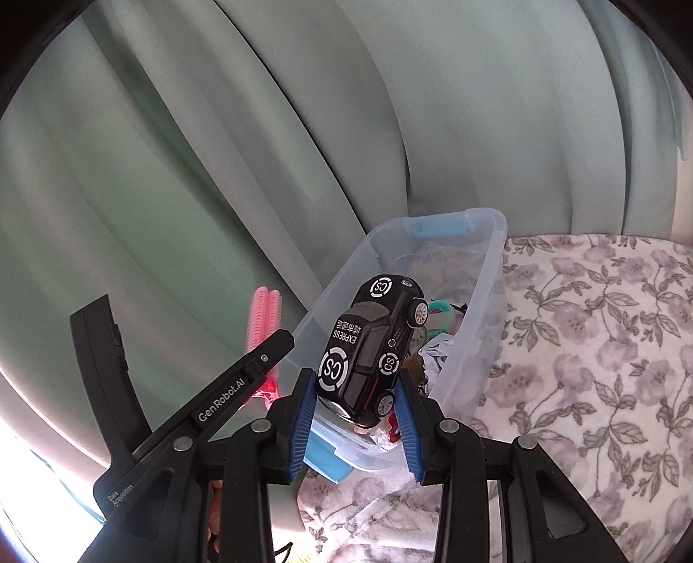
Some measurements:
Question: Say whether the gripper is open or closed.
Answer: The gripper is partly open, with its jaws on either side of a toy car.

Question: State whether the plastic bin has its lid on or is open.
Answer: The plastic bin is open, with no lid on it.

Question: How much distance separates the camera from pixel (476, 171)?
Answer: approx. 34.3 cm

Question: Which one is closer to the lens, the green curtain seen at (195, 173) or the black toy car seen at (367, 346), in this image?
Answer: the black toy car

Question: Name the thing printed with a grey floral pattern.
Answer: A floral fabric cover

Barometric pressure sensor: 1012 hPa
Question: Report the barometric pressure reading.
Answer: 1012 hPa

